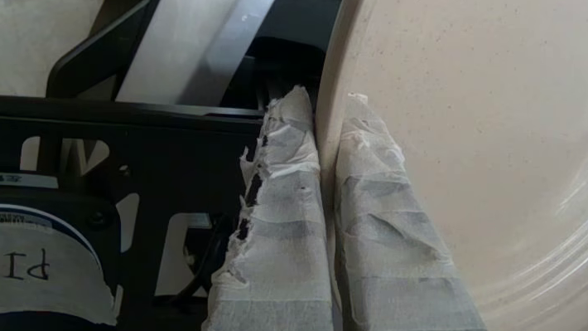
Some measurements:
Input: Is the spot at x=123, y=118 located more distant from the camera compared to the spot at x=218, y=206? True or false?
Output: false
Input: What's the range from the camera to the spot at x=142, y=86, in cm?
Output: approx. 44.4 centimeters
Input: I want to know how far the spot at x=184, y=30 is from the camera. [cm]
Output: approx. 43.6 centimeters
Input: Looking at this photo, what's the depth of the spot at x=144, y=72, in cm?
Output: approx. 44.0 centimeters
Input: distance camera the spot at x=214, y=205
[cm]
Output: approx. 24.7 centimeters
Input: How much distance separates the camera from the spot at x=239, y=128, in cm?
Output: approx. 23.3 centimeters
